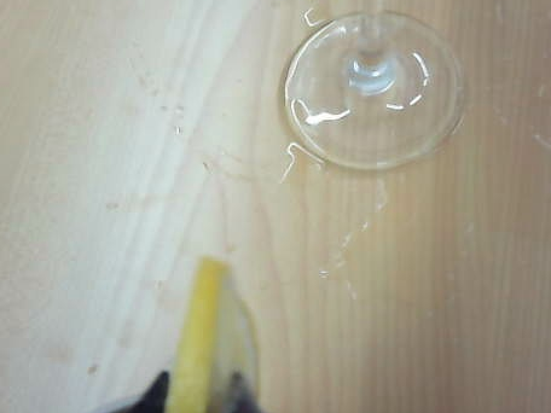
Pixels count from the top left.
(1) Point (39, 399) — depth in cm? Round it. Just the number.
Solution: 22
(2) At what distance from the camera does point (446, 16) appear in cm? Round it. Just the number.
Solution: 24
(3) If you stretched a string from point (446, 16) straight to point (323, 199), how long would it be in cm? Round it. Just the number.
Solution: 10
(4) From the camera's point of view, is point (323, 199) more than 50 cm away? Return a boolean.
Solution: false
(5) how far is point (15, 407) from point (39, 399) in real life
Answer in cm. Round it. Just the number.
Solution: 1
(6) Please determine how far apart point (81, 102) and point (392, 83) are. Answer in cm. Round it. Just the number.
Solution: 14
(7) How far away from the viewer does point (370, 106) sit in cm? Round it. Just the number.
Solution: 23
